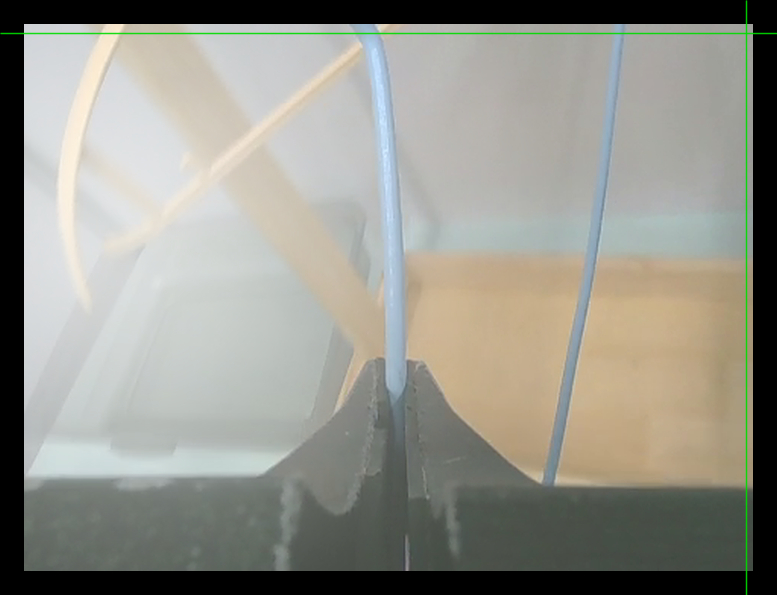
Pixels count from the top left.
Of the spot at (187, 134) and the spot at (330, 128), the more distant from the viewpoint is the spot at (330, 128).
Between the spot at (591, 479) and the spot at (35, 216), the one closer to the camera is the spot at (591, 479).
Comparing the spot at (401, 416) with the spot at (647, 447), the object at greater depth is the spot at (647, 447).
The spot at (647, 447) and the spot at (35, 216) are 84.9 centimeters apart.
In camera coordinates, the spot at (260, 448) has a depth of 68.0 centimeters.
